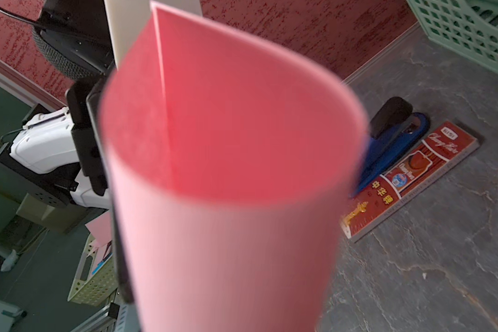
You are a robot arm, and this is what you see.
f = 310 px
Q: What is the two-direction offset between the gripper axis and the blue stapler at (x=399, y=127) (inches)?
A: right by 10; down by 5
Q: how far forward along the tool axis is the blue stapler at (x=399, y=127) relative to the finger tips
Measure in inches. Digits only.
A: 13
